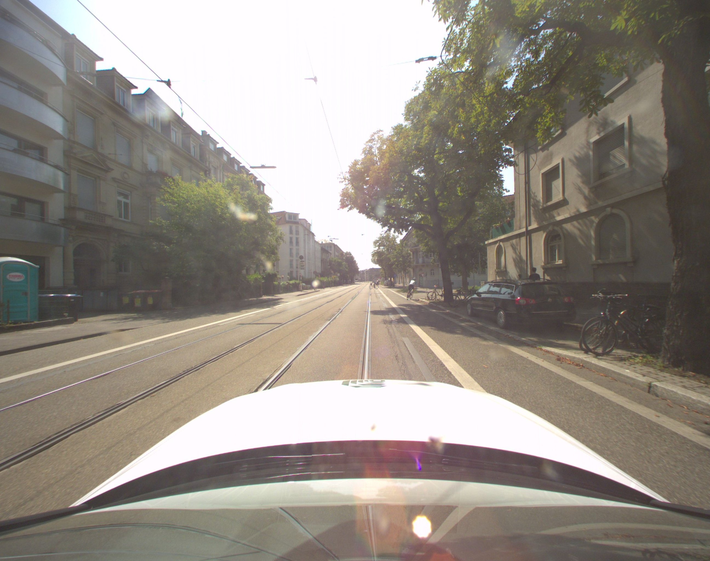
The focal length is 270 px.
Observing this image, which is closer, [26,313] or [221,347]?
[221,347]

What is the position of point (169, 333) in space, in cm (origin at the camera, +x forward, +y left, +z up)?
(823, 590, -166)

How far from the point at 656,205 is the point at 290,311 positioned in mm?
14647

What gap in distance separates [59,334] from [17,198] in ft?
35.4

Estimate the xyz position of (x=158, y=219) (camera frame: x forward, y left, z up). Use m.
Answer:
(20.31, 15.43, 4.53)

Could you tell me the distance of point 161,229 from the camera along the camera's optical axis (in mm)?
20747

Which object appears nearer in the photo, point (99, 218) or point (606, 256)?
point (606, 256)

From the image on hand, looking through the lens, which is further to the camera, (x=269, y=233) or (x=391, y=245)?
(x=391, y=245)

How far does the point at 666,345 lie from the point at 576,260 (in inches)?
356

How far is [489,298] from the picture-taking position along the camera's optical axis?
9018mm

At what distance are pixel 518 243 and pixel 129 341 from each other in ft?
60.3

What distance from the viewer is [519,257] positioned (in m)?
15.9

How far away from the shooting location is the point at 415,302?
18.8 meters

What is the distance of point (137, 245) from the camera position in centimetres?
1648

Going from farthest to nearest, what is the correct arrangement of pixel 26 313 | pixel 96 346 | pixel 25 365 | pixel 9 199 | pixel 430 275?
pixel 430 275 → pixel 9 199 → pixel 26 313 → pixel 96 346 → pixel 25 365

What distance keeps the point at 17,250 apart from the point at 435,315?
20.1 metres

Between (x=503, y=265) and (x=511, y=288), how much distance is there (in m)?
11.0

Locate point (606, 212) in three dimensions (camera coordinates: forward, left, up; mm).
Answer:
(9939, -9216, 2458)

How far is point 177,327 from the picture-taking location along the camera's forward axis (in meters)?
9.44

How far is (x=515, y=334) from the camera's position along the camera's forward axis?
7.19 m

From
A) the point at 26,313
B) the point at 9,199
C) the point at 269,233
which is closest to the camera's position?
the point at 26,313

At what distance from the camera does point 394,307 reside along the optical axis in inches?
585

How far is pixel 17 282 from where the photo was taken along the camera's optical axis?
9.01 meters
